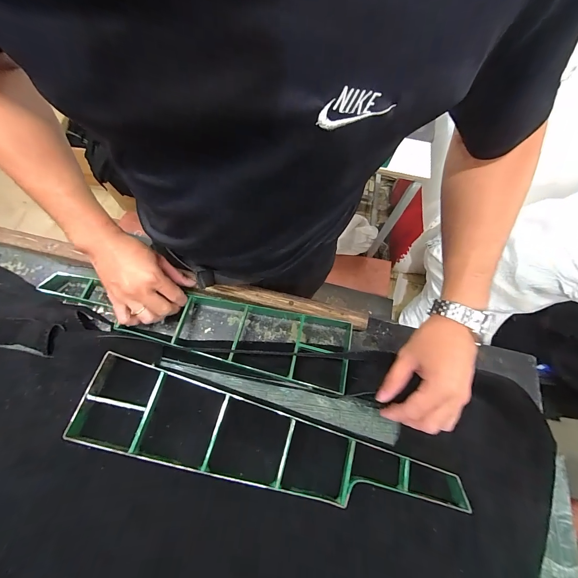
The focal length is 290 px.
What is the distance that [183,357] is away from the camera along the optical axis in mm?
444

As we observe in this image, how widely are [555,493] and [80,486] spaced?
1.970 ft

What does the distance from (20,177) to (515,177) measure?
575 millimetres

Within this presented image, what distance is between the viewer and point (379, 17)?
5.52 inches

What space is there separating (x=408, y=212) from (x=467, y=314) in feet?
4.258

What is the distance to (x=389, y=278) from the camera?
157.3 cm

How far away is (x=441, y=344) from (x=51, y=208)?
49.3cm

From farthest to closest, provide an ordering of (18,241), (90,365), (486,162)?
(18,241), (90,365), (486,162)

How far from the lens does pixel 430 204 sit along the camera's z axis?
51.45 inches

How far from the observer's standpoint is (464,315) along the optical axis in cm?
32.5

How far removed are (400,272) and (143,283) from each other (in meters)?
1.612

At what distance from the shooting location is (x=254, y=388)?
408 mm

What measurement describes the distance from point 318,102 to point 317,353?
32.5 centimetres

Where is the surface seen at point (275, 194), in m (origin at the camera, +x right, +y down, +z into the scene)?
(-0.011, -0.079, 0.238)

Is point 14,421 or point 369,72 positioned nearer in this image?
point 369,72

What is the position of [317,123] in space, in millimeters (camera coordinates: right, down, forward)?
(17, -103, 176)

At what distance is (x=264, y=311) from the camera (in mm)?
474

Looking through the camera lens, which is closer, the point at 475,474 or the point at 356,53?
the point at 356,53

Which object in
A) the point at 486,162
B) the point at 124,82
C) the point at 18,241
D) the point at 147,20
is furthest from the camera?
the point at 18,241

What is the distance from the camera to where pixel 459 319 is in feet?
1.071

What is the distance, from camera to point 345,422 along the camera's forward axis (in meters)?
0.397

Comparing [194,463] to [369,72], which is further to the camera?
[194,463]

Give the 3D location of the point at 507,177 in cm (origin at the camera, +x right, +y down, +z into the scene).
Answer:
(24.4, -12.5, 32.0)
